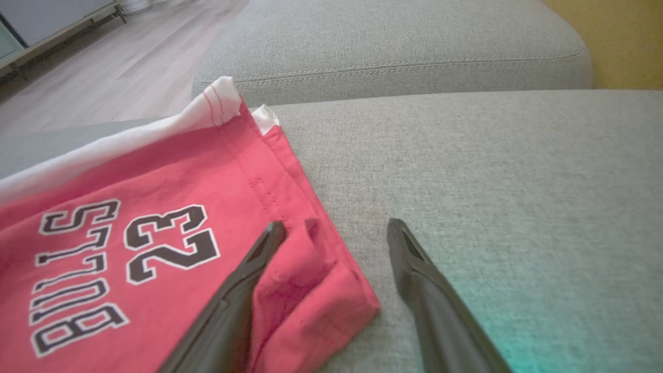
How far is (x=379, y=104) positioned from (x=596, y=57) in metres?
0.364

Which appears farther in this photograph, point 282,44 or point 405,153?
point 282,44

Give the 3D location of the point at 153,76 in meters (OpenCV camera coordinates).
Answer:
(-0.880, -0.647, 1.228)

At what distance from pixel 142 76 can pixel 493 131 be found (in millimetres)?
1659

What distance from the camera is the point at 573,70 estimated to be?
0.284 metres

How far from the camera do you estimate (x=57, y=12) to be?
60.76 inches

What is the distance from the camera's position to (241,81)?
0.319 metres

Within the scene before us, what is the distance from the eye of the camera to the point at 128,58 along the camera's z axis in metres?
1.468

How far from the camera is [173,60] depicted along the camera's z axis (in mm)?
1335

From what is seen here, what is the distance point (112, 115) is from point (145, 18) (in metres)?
1.749

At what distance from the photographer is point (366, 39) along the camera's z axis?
303 millimetres

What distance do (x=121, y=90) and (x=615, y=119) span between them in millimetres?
1649

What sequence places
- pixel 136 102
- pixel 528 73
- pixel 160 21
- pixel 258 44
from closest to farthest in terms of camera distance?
pixel 528 73 → pixel 258 44 → pixel 136 102 → pixel 160 21

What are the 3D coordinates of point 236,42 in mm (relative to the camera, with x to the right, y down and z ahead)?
(-131, -227, 344)

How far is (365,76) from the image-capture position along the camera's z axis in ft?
0.985

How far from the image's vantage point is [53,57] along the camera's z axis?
5.888ft

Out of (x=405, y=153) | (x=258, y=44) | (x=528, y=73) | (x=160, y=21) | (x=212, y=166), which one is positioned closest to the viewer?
(x=405, y=153)

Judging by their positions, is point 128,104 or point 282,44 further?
point 128,104

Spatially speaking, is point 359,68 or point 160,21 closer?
point 359,68

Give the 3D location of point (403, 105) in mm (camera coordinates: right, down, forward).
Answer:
(43, -62, 154)

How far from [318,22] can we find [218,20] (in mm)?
1862

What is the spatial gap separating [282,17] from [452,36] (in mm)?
232

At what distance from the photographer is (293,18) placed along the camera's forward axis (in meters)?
0.349
